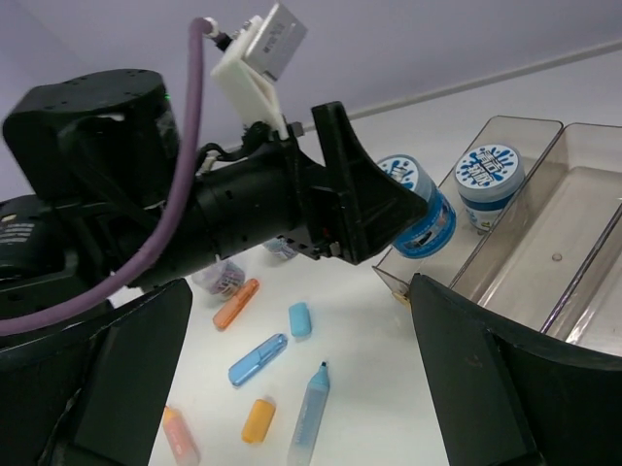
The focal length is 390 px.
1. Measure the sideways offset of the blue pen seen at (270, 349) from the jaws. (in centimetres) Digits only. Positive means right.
-4.5
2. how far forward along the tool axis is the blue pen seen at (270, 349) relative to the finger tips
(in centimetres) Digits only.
11.1
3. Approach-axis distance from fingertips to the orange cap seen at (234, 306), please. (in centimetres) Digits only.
19.1
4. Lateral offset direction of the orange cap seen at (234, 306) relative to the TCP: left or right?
left
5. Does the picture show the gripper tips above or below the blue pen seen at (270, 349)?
above
